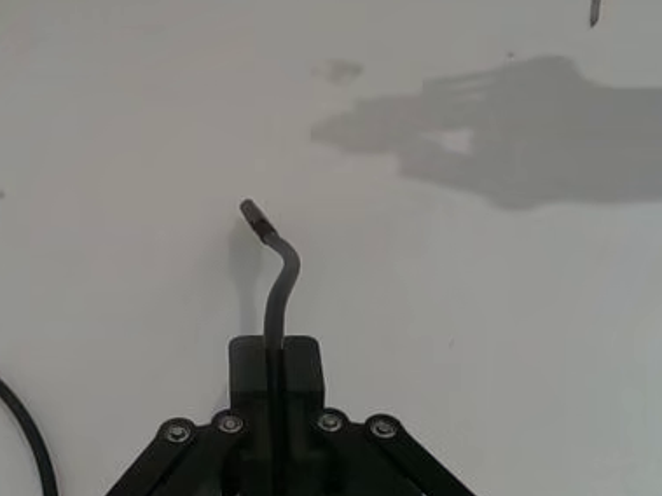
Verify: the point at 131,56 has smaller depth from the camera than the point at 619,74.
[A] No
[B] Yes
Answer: A
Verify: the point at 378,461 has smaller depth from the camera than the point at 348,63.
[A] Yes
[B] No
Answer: A
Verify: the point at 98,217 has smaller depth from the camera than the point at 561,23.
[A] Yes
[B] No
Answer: A
